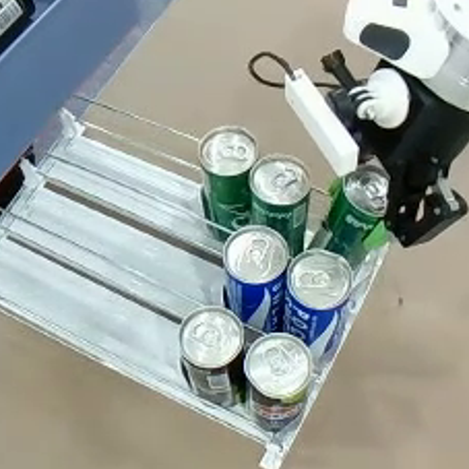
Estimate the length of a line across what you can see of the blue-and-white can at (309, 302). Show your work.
Physical size ≈ 4.5 cm
Edge pixels: (288, 297), (344, 311)
Size in the image = √((344 - 288)² + (311 - 297)²) = 58 px
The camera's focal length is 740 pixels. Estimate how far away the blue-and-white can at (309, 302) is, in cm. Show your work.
Depth = focal length × physical size / size in the image = 740 × 4.5 / 58 = 57.4 cm
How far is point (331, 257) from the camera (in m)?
0.572
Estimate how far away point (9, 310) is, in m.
0.732
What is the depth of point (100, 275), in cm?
73.7
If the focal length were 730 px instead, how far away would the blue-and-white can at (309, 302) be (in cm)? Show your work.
Depth = focal length × physical size / size in the image = 730 × 4.5 / 58 = 56.6 cm
